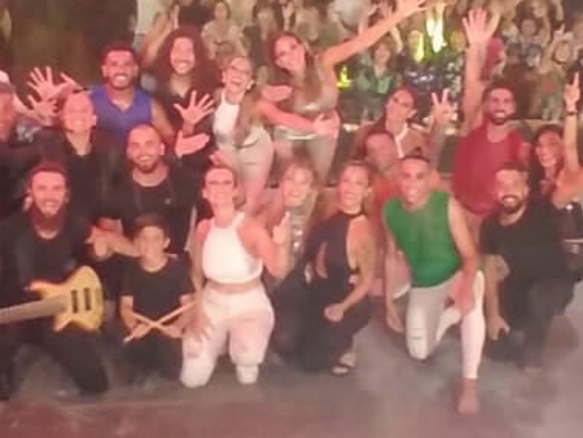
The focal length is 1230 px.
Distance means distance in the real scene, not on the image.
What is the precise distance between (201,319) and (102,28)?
3.02 metres

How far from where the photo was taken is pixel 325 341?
5.78 metres

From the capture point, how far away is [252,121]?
20.3 ft

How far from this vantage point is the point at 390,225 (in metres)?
5.74

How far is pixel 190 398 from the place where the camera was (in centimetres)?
560

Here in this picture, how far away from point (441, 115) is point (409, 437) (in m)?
2.09

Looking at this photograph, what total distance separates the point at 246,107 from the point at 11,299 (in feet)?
5.29

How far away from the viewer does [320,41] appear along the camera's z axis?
324 inches

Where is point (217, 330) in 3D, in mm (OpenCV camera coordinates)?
(-340, 496, 5547)

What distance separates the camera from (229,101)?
6085mm

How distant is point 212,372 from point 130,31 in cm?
297

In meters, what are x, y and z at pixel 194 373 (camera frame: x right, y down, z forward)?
(-0.45, 0.70, 5.64)

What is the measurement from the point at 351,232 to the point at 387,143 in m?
0.54

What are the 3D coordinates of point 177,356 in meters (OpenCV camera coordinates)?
(-0.53, 0.63, 5.63)

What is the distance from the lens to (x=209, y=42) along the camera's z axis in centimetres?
791

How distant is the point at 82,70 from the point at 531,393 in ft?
11.8

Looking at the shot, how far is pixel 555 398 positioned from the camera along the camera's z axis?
593cm

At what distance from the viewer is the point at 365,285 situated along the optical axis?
565 centimetres
